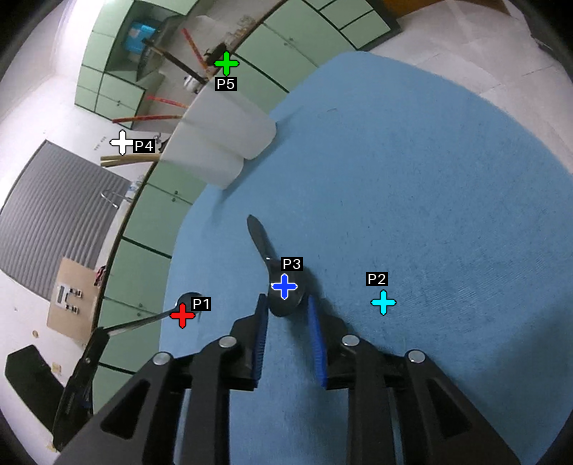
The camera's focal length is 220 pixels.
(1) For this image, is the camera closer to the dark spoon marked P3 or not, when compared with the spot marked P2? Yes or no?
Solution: no
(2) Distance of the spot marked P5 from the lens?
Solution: 52.5 inches
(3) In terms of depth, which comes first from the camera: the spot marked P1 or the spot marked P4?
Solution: the spot marked P1
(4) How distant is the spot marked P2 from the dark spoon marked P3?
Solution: 2.3 inches
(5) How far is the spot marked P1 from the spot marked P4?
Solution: 103.1 inches
